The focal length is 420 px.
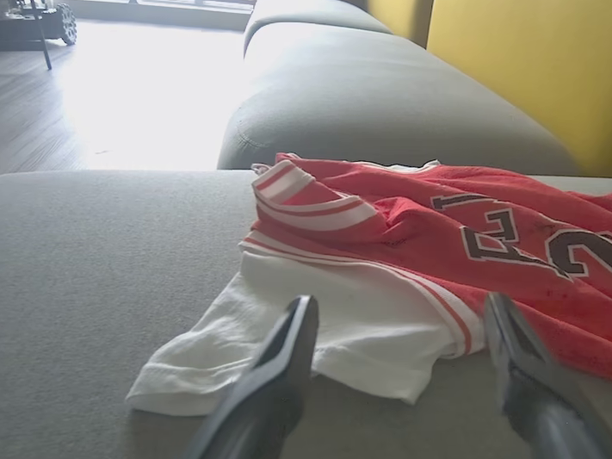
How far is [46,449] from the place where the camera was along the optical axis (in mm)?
182

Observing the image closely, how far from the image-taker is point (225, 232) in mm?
315

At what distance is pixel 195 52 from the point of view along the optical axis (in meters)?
2.589

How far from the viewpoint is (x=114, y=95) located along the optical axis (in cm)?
185.5

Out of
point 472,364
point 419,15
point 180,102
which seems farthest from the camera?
point 180,102

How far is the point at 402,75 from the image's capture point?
86.3cm

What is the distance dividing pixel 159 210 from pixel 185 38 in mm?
2919

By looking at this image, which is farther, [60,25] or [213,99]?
[60,25]

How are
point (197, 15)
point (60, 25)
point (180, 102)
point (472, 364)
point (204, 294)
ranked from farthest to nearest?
point (197, 15)
point (60, 25)
point (180, 102)
point (204, 294)
point (472, 364)

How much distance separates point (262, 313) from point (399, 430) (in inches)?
3.74

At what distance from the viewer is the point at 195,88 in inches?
79.47

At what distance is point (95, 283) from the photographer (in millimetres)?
269

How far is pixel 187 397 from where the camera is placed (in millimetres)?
196

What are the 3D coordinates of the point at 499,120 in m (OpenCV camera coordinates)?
(0.327, -0.187, 0.681)

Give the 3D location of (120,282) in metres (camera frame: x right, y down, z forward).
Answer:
(-0.106, 0.031, 0.269)

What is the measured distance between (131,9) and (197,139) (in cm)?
233.5

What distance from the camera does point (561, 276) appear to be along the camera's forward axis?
0.748 feet

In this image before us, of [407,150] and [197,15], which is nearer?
[407,150]

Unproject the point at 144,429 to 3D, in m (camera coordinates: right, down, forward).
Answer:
(-0.066, 0.082, 0.186)

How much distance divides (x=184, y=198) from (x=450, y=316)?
241 millimetres

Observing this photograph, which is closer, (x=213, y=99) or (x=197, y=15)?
(x=213, y=99)

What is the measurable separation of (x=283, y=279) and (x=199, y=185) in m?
0.164

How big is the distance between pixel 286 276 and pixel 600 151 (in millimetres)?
633
